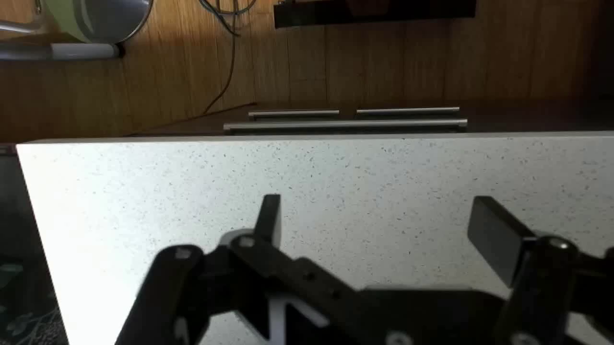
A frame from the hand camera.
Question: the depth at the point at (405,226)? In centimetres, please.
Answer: 42.2 centimetres

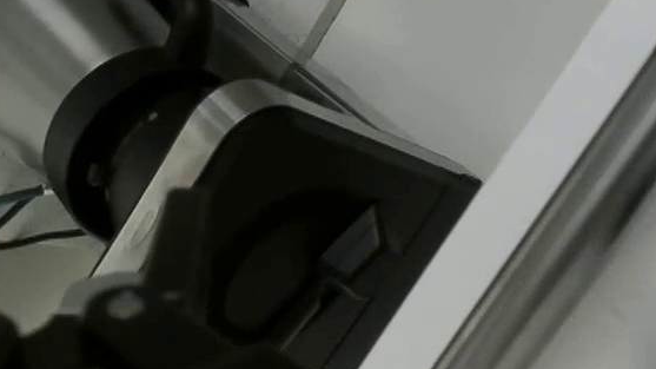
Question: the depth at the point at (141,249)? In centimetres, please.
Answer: 41.4 centimetres

